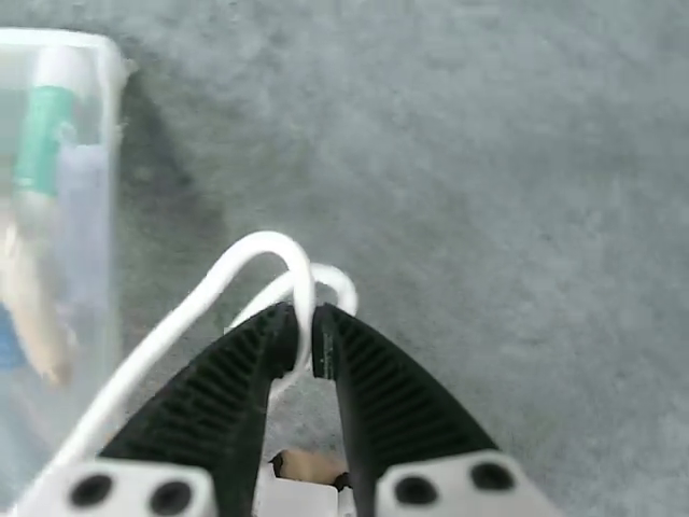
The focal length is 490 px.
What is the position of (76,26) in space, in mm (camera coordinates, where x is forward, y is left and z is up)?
(215, 115, 100)

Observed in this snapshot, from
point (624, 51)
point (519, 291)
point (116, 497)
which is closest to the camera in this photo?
point (116, 497)

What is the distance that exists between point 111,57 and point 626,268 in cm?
26.0

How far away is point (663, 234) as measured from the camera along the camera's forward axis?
0.769ft

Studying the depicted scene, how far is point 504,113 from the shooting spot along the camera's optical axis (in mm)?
220

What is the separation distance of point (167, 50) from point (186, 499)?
0.20m

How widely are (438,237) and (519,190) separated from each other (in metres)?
0.04

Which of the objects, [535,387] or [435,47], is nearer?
[435,47]

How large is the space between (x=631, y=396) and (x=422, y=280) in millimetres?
132

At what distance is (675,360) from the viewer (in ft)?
0.84

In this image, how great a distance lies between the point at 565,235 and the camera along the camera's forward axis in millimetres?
236

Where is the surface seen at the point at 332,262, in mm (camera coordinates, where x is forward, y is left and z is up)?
(245, 3, -4)

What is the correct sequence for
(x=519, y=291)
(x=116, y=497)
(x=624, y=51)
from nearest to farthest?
(x=116, y=497), (x=624, y=51), (x=519, y=291)

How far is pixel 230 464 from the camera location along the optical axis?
0.08 m

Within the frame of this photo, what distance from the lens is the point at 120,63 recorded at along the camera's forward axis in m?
0.22

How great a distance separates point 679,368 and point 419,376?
22.7 cm

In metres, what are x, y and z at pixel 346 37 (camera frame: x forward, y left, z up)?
(0.212, -0.003, 0.094)

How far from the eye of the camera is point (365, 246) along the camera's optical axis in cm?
24.2

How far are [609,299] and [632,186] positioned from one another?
5.7 centimetres

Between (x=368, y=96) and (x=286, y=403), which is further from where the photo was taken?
(x=286, y=403)

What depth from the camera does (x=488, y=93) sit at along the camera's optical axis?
21.7cm

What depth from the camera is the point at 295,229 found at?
0.24m
